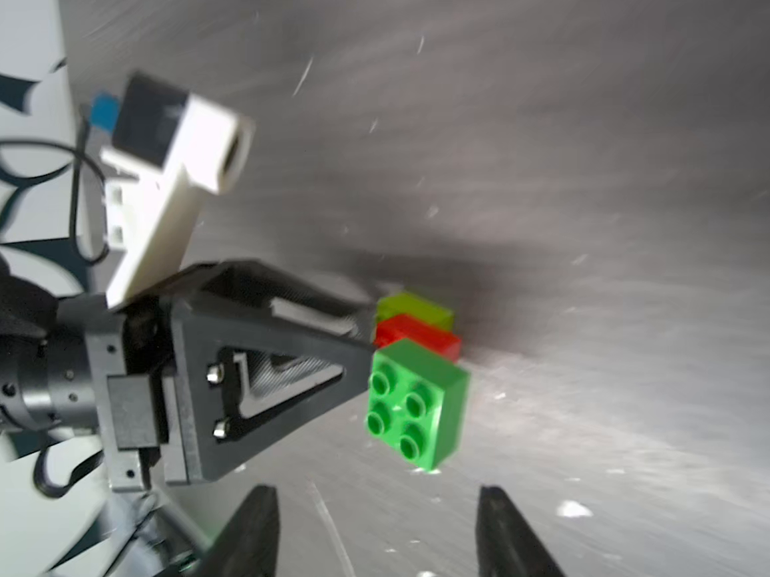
**How far must I push the gripper forward so the fingertips line up with the red lego brick at (403,325)? [inches] Tell me briefly.**
3.9 inches in the pointing direction.

**How far does the hand have to reach forward to get level with the green brick at (416,380)? [inches] Tell me briefly.**
2.3 inches from the fingertips.

